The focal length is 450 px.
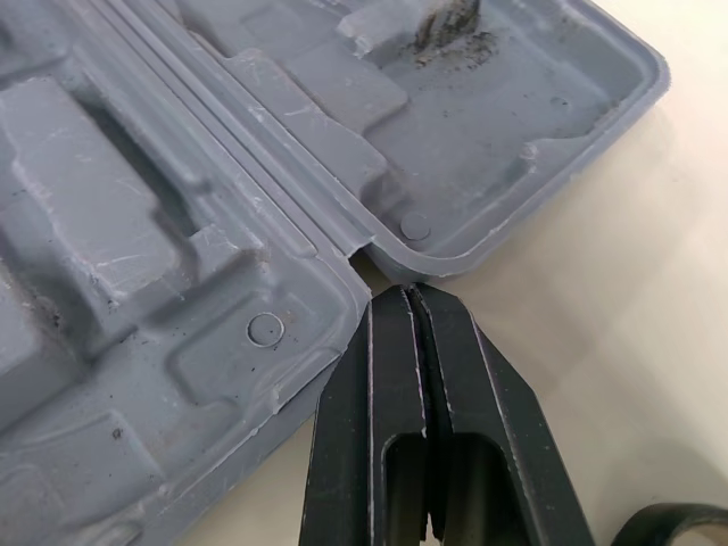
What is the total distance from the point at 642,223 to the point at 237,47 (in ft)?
0.431

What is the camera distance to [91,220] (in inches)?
3.76

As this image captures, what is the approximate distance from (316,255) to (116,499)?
0.194 feet

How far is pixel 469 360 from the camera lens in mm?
67

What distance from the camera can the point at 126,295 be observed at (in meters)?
0.088

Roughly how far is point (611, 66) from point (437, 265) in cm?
9.0

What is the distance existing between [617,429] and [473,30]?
0.124 m

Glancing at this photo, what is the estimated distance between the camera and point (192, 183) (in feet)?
0.348

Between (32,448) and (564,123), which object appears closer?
(32,448)

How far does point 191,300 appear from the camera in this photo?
97 millimetres

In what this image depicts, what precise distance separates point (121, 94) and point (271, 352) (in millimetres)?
80

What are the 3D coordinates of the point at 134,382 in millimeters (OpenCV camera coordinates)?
(-47, 22, 91)

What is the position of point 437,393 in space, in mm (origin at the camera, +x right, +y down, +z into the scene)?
(10, 17, 63)

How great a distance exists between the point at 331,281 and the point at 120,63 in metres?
0.085

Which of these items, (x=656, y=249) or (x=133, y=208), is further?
(x=656, y=249)

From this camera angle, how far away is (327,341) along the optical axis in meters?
0.091

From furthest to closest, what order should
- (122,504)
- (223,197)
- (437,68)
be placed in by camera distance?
(437,68), (223,197), (122,504)

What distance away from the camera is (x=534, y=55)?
13.9cm

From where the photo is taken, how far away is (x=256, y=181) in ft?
0.334

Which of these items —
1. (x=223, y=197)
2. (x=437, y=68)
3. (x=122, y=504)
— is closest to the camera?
(x=122, y=504)

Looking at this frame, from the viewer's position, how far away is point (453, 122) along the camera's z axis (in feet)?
0.414

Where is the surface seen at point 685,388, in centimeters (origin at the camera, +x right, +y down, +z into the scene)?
(8.1, 2.9, 11.2)

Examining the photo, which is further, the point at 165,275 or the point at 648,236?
the point at 648,236
